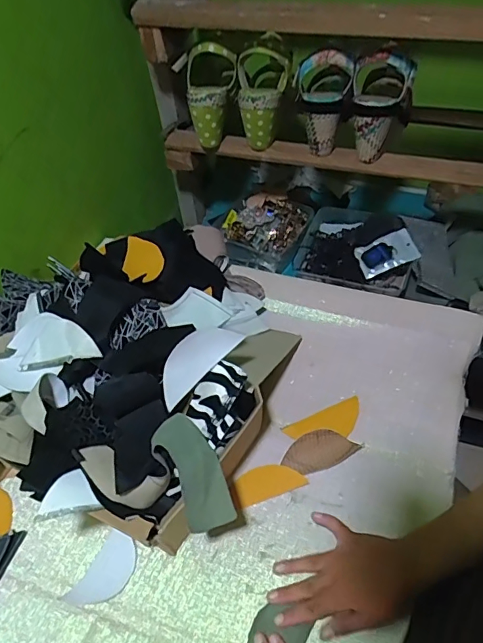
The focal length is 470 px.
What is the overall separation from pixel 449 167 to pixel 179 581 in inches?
25.78

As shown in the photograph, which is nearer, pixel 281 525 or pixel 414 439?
pixel 281 525

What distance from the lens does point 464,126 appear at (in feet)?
2.565

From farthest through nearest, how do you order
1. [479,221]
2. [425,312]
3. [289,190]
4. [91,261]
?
[289,190] > [479,221] > [425,312] > [91,261]

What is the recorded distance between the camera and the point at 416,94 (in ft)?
3.071

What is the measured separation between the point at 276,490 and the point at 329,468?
0.069m

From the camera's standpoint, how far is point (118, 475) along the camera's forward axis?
1.409 feet

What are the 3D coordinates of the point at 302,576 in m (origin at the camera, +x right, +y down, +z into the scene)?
(0.064, 0.266, 0.482)

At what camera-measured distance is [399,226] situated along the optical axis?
2.846 ft

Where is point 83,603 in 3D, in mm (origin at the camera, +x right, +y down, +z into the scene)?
(-166, 298, 481)

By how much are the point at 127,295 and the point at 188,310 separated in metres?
0.076

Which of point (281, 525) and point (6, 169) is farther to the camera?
point (6, 169)

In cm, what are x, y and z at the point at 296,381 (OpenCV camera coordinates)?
(7.5, 8.2, 64.7)

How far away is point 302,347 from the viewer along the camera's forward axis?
670 mm

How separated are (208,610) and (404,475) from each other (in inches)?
10.37

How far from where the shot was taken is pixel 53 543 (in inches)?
20.61

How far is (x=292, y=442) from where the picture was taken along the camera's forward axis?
58.1 cm

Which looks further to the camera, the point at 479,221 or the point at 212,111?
the point at 479,221

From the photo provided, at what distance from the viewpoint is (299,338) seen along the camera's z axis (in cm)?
67.3

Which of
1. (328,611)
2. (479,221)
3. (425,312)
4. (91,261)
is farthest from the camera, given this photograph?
(479,221)

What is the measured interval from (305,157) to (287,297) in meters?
0.221

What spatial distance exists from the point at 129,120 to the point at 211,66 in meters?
0.175

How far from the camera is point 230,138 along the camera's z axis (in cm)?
78.9
